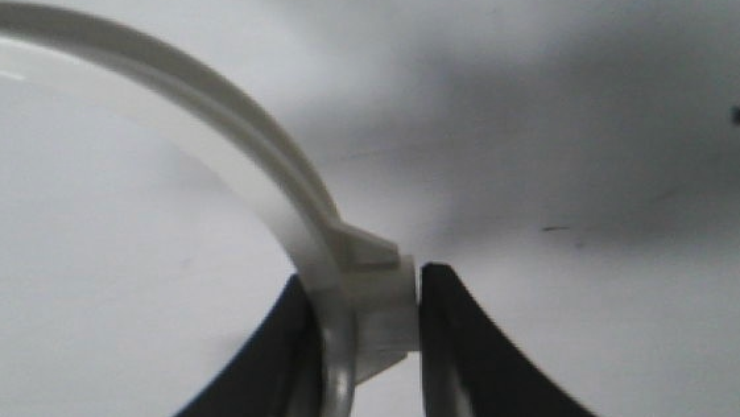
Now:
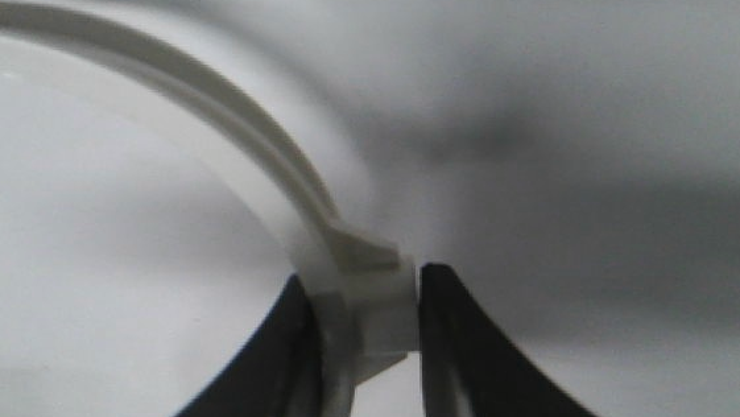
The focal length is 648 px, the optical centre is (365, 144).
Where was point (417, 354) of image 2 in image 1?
on the gripper
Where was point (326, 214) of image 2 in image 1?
moved
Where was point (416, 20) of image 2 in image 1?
out of view
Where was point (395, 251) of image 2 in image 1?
moved
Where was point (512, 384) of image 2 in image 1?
on the gripper
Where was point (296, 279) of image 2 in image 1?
on the gripper
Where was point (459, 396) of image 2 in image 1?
on the gripper
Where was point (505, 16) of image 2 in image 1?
out of view
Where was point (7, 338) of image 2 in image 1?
out of view
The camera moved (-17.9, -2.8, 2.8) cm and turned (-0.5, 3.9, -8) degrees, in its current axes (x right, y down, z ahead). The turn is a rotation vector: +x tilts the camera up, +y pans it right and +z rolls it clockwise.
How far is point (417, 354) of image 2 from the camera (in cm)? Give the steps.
In image 1: it moves with the camera, so can't triangulate
Estimated depth ≈ 9.3 cm
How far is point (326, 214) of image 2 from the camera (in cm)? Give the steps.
In image 1: it moved, so can't triangulate
Estimated depth ≈ 10.9 cm
